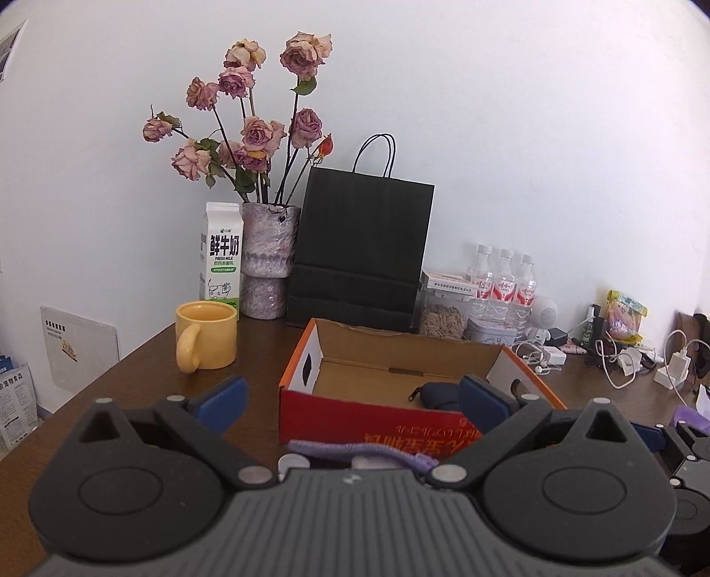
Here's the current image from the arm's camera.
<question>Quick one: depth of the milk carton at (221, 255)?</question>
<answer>Depth: 58.9cm.</answer>
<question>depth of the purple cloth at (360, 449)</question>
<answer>24.2cm.</answer>
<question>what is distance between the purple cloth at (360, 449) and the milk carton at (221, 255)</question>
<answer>~47.4cm</answer>
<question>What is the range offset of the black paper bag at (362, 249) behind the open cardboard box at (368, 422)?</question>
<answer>Around 34.2cm, I think.</answer>
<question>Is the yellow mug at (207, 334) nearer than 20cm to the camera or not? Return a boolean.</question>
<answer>False</answer>
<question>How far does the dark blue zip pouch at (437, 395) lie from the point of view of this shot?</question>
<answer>It's roughly 41.4cm from the lens.</answer>
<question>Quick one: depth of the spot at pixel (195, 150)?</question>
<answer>About 49.9cm.</answer>
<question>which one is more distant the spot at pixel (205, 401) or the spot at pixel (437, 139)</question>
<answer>Looks like the spot at pixel (437, 139).</answer>
